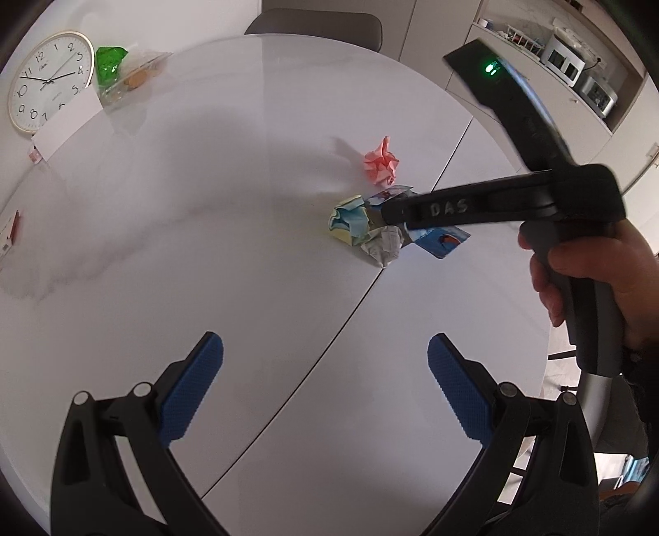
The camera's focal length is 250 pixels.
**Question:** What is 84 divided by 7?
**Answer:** It is 12

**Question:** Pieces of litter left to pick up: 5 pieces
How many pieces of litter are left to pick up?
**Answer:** 5 pieces

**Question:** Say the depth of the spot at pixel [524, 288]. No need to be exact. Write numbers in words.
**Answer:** Nine inches

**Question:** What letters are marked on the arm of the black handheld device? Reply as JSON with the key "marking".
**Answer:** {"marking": "DAS"}

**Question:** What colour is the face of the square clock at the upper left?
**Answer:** The clock is round; its face is white.

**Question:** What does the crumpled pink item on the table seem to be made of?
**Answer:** It seems to be made of thin paper.

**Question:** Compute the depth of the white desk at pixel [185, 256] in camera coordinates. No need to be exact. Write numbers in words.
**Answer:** Eight inches

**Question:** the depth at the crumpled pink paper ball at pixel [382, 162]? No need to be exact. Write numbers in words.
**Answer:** Ten inches

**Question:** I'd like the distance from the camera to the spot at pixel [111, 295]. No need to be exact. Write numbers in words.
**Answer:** Seven inches

